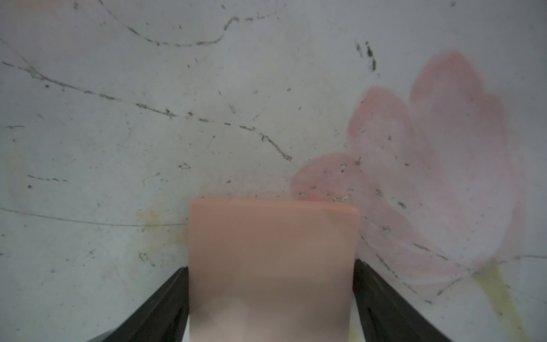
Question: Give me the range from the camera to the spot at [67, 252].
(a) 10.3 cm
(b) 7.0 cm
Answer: (a) 10.3 cm

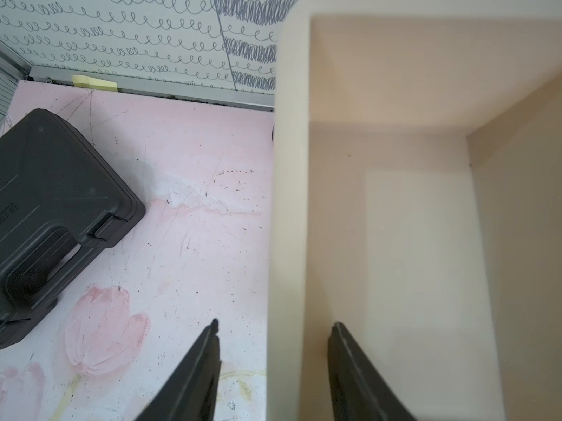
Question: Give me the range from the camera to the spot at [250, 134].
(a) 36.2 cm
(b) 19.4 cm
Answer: (a) 36.2 cm

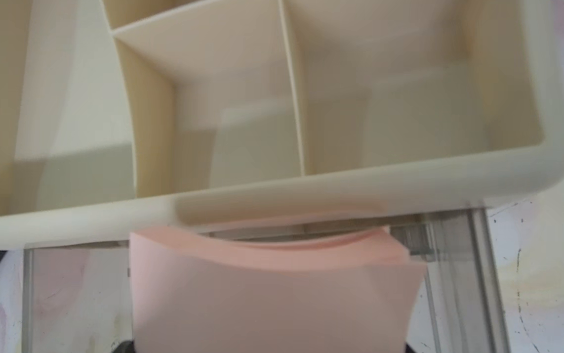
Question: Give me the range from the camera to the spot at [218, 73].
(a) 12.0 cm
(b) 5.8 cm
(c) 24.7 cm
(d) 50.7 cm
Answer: (a) 12.0 cm

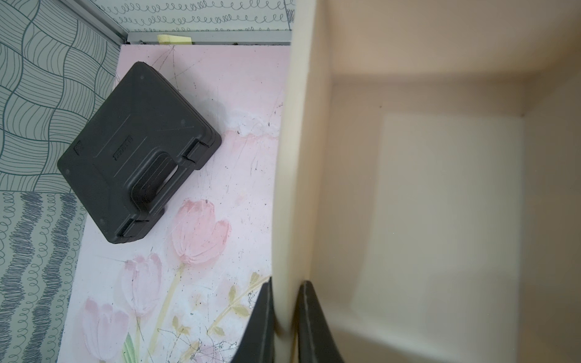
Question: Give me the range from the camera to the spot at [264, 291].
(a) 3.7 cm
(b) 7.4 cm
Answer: (b) 7.4 cm

